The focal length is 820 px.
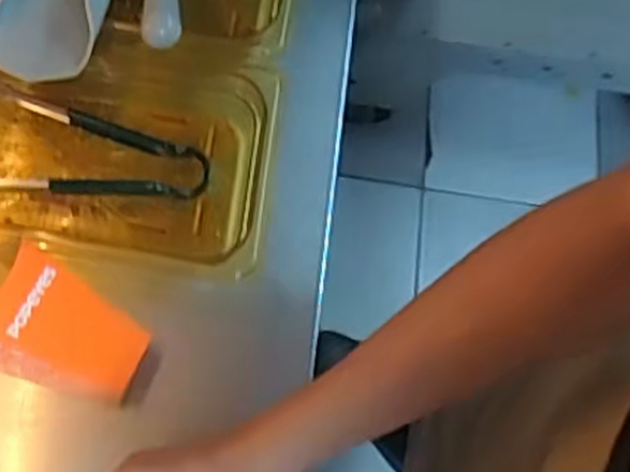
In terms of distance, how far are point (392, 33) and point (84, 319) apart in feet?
2.541

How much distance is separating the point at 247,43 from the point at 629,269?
1.015 ft

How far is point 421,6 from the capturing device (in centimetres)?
118.8

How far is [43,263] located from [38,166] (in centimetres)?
10.1

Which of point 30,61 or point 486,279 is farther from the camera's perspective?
point 30,61

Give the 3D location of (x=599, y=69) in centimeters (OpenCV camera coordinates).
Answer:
(38.5, -24.4, 131.7)

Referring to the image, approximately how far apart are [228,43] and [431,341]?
0.927 ft

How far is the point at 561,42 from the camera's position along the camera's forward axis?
1.270 metres

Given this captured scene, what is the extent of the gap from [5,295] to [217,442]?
0.591ft

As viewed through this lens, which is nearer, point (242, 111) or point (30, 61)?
point (30, 61)

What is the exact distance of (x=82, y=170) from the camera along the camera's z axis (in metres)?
0.631

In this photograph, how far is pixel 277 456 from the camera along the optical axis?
48.5 centimetres

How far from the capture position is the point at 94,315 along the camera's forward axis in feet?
1.861

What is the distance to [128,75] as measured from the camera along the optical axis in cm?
63.0

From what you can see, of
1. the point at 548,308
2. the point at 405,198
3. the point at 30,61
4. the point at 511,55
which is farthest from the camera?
the point at 405,198

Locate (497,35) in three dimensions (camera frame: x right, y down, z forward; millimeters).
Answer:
(240, -283, 1246)

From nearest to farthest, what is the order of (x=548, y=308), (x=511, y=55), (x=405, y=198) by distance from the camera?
(x=548, y=308), (x=511, y=55), (x=405, y=198)

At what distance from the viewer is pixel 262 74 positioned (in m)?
0.626

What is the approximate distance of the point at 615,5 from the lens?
4.060 feet

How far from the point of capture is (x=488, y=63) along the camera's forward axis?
4.215ft

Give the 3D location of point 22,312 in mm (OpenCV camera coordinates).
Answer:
(-201, 55, 545)

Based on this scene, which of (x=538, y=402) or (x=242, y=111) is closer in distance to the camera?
(x=538, y=402)

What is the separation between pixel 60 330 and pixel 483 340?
0.269 meters
